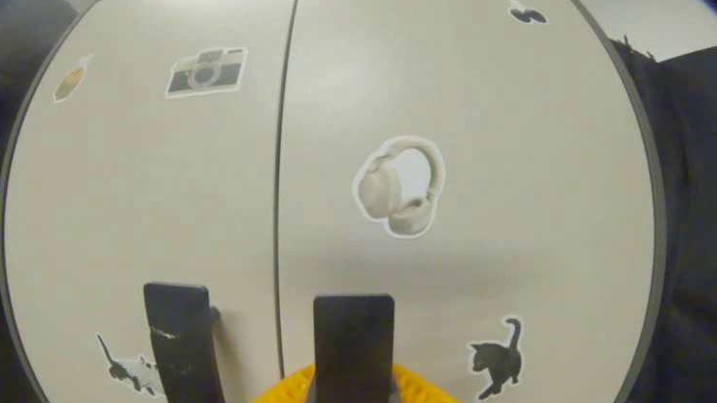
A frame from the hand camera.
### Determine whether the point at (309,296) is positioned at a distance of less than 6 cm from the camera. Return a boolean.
false

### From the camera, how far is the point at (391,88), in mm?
The depth is 159 mm.

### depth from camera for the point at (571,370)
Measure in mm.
Roughly 140 mm from the viewpoint.

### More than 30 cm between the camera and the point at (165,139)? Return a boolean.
false

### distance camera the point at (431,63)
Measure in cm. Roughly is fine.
Around 16 cm.

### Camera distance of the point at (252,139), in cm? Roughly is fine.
I'd say 15 cm.

